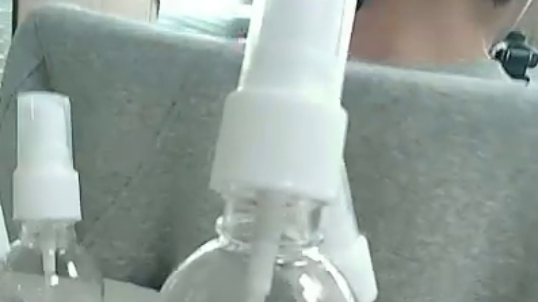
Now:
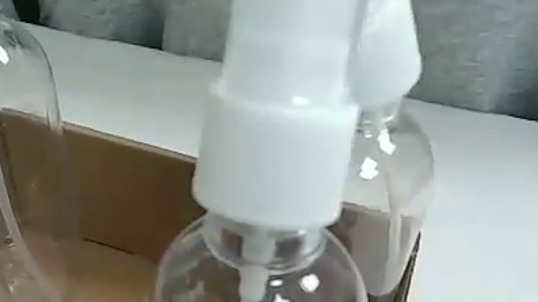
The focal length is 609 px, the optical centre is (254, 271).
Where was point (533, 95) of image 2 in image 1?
out of view
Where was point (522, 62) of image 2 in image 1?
out of view
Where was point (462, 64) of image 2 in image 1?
out of view
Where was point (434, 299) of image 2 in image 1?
out of view
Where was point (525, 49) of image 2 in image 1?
out of view
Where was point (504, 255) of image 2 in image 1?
out of view
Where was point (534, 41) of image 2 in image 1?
out of view
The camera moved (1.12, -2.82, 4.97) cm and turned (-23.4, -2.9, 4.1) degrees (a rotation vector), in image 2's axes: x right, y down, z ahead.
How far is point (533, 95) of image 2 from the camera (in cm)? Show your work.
In image 1: out of view, so can't triangulate
Depth ≈ 38.0 cm
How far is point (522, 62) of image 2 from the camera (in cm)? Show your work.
In image 1: out of view, so can't triangulate
Depth ≈ 36.5 cm
